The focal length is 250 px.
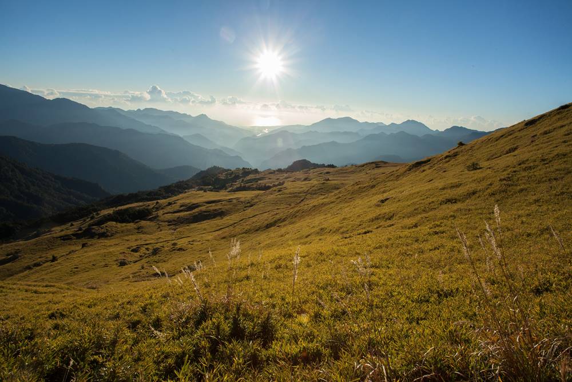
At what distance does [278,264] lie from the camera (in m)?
16.1

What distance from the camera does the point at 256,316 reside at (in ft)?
21.7

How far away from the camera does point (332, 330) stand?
582 centimetres

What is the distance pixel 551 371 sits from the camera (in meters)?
3.35

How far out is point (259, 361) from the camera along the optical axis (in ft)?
16.6

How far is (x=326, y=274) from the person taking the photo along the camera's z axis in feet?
40.1

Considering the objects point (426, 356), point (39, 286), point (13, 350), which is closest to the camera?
point (426, 356)

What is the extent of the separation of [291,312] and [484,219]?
1588cm

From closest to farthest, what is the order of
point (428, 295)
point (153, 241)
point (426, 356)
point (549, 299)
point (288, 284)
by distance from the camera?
point (426, 356)
point (549, 299)
point (428, 295)
point (288, 284)
point (153, 241)

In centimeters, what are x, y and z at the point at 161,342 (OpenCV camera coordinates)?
(-290, 352, 581)

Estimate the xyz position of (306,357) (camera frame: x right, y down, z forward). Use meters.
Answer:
(0.41, 3.35, 5.04)

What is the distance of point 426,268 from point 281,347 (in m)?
9.19

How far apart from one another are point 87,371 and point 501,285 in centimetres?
1157

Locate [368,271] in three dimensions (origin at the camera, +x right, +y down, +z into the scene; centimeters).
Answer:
(152, 148, 460)

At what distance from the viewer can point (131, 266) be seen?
175 feet

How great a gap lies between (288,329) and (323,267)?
25.8 ft

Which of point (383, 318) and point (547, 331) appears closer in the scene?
point (547, 331)

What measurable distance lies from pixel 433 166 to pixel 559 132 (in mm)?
15558

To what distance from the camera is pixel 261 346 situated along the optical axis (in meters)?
5.43

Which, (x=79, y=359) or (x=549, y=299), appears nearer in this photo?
(x=79, y=359)

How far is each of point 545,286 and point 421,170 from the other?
42.4m

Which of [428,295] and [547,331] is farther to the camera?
[428,295]

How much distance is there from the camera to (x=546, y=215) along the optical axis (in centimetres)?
1545
